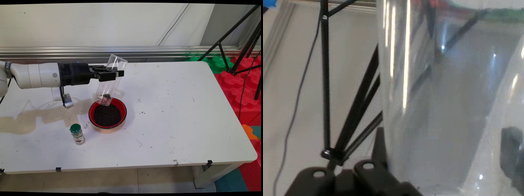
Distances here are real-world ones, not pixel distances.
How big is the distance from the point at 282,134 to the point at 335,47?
0.599 metres

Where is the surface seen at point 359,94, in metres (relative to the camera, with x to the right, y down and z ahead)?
(-0.074, -0.007, 0.916)

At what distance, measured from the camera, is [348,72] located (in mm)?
1693

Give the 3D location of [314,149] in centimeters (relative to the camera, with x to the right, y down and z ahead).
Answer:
(-34.0, 22.1, 177.4)

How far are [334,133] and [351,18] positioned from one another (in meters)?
0.530

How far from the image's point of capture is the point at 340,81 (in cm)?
173.2

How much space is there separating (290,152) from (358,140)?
1172 mm

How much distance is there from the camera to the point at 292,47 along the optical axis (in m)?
2.481

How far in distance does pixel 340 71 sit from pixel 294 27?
958mm

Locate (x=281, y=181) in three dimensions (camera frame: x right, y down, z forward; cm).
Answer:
(-52.6, 39.2, 196.0)

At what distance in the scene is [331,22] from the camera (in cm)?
198.8

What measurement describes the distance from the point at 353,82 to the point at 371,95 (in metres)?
0.647

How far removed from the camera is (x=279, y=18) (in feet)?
9.016

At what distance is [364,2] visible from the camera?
157.3cm

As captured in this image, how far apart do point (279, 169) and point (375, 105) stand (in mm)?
937

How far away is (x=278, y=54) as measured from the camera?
2.670 meters

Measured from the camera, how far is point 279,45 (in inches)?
106.89

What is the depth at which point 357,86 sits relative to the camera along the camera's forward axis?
159.6 centimetres
